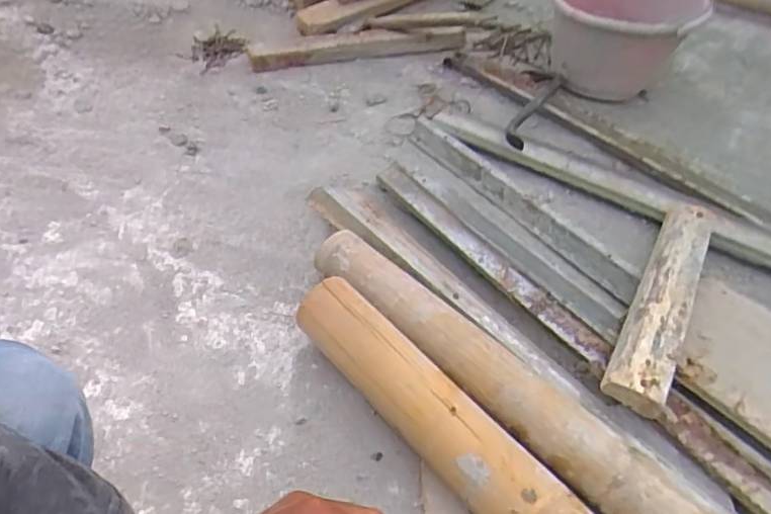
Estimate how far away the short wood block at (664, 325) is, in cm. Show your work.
Edge pixels: (704, 209), (628, 406)
Physical size ≈ 23.8 cm
Size in pixels = sqrt((704 - 628)^2 + (406 - 209)^2) = 211 px
Focal length ≈ 590 px
Depth = focal length * physical size / size in pixels = 590 * 23.8 / 211 = 66.5 cm
